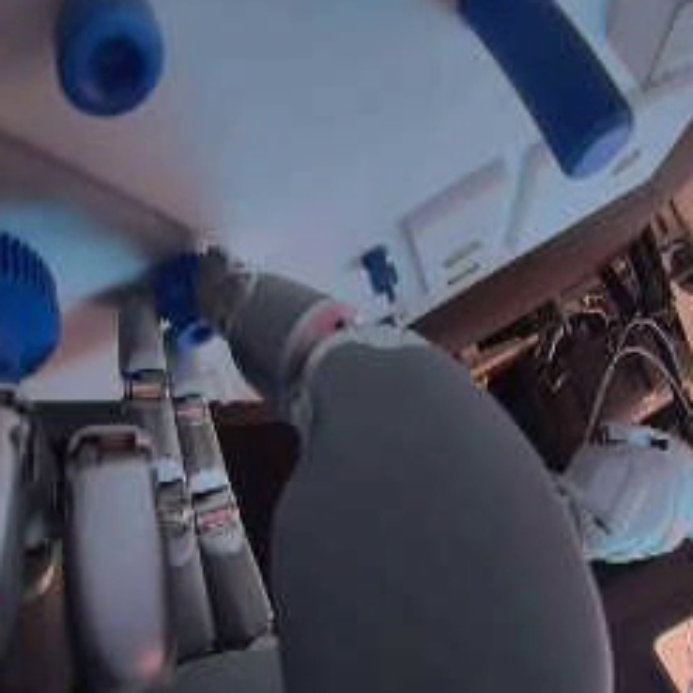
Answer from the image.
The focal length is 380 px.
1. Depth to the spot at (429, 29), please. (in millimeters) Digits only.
82
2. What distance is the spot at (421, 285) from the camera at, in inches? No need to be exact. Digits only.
10
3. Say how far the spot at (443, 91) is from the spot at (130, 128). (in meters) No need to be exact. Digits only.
0.09
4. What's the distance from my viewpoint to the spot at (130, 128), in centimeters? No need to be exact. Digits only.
7
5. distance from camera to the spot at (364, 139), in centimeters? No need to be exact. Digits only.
11
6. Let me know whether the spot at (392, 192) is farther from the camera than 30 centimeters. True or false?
False
